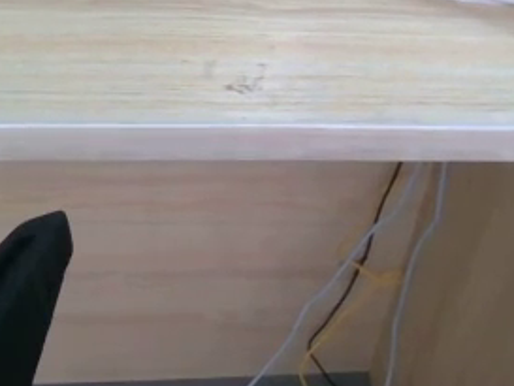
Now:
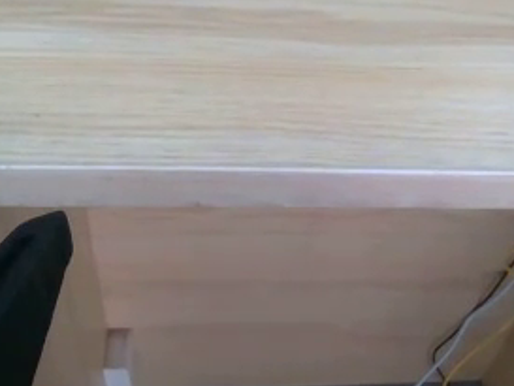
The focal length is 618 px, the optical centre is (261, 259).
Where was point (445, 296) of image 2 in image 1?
[305, 285]
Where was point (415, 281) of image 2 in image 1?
[270, 269]
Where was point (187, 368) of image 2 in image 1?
[63, 356]
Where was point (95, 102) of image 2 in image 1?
out of view
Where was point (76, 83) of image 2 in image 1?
out of view
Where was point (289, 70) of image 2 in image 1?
out of view
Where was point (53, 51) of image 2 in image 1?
out of view
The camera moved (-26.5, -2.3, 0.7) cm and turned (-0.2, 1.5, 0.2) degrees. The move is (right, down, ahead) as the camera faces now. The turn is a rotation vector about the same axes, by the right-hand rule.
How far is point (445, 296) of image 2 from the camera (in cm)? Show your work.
In image 1: (305, 285)
Lens distortion: small
Without the rotation = (305, 285) rotated by (0.2, -1.5, -0.2) degrees = (289, 283)
Parallax in x = 289 - 445 = -156 px
Pixels from centre = 289 - 261 = 28 px
Depth = (focal length * move right - pixels from centre * move ahead) / parallax = (618 * (-26.5) - 28 * 0.7) / (-156) = (-16377 - 19.6) / (-156) = -16396.6 / (-156) = 105.1 cm
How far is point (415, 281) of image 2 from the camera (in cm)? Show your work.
In image 1: (270, 269)
Lens distortion: small
Without the rotation = (270, 269) rotated by (0.2, -1.5, -0.2) degrees = (254, 267)
Parallax in x = 254 - 415 = -161 px
Pixels from centre = 254 - 261 = -7 px
Depth = (focal length * move right - pixels from centre * move ahead) / parallax = (618 * (-26.5) - (-7) * 0.7) / (-161) = (-16377 - (-4.9)) / (-161) = -16372.1 / (-161) = 101.7 cm
